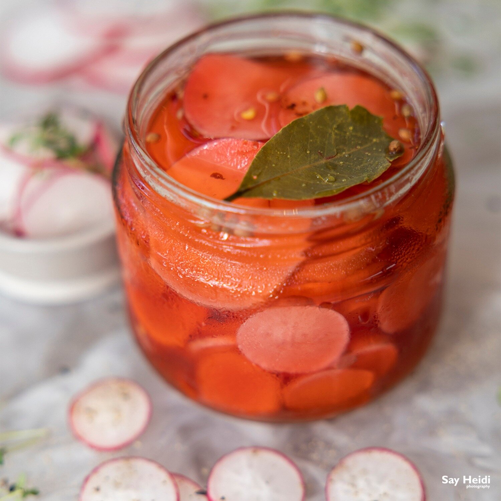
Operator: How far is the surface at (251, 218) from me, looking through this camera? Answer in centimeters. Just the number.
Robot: 24.4
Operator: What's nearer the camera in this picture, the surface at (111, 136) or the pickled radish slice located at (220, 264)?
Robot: pickled radish slice located at (220, 264)
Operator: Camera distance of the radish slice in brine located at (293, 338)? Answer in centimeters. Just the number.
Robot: 25.8
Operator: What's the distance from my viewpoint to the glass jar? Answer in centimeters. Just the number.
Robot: 24.8
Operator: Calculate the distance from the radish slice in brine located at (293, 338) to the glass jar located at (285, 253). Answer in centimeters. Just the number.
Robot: 2.3
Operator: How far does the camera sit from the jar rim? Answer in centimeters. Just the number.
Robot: 24.1
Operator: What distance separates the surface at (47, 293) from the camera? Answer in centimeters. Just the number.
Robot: 33.1
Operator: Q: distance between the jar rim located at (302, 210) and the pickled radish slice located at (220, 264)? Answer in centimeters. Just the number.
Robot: 2.6
